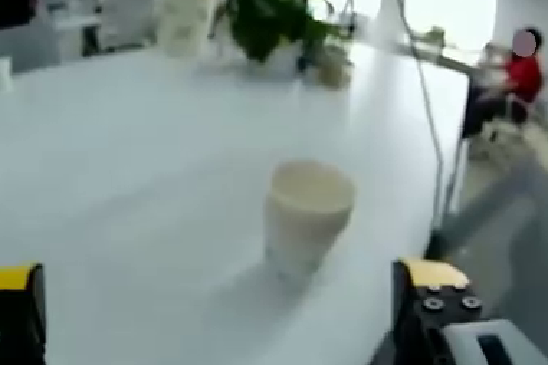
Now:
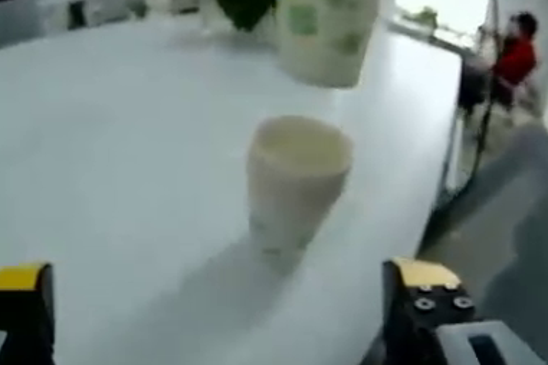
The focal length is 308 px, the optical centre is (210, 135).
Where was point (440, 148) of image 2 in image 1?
[445, 171]
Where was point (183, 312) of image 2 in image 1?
[205, 327]
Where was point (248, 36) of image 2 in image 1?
[260, 66]
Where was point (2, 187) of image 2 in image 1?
[30, 212]
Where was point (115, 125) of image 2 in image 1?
[137, 155]
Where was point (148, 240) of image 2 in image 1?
[172, 264]
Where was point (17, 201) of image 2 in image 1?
[46, 226]
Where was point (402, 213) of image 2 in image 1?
[405, 236]
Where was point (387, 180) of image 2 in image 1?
[393, 205]
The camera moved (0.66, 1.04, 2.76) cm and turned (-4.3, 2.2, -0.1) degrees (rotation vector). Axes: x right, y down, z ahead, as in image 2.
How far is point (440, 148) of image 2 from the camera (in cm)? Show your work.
In image 1: (445, 171)
Lens distortion: too large to triangulate
Depth by eye ≈ 41.2 cm
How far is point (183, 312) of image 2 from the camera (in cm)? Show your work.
In image 1: (205, 327)
Lens distortion: too large to triangulate
Depth by eye ≈ 19.6 cm
